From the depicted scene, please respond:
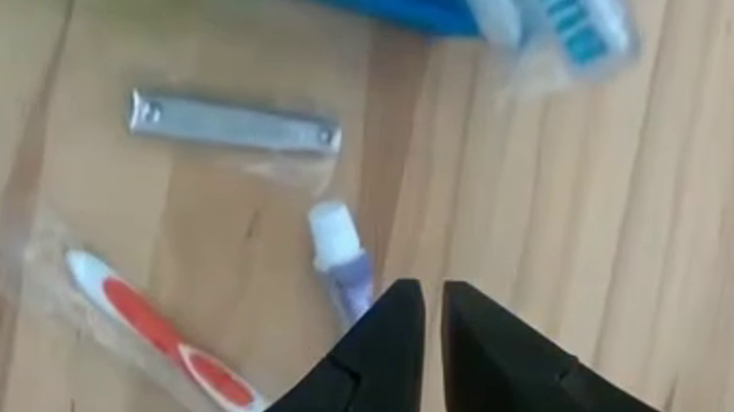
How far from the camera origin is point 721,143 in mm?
320

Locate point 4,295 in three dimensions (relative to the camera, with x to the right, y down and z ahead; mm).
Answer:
(-130, 32, 229)

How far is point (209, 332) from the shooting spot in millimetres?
251

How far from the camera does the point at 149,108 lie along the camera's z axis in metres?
0.234

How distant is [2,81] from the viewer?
0.226 metres

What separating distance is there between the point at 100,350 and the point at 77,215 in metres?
0.051

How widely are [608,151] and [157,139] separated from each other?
20.4 centimetres

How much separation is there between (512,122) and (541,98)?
0.062ft

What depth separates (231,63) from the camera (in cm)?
24.8

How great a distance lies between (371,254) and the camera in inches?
10.53

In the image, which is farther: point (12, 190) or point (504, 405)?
point (12, 190)

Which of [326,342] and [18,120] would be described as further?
[326,342]

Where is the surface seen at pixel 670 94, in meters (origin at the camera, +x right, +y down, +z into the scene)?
(0.152, -0.055, 0.309)

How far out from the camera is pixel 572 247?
0.297 m

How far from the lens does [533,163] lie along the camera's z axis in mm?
288

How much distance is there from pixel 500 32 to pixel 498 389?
15.6 centimetres

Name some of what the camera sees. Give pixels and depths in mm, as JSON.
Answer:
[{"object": "metal nail clipper", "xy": [235, 123], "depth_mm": 244}, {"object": "wrapped orange toothbrush", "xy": [149, 334], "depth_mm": 237}, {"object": "small tube", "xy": [340, 258], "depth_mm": 237}]
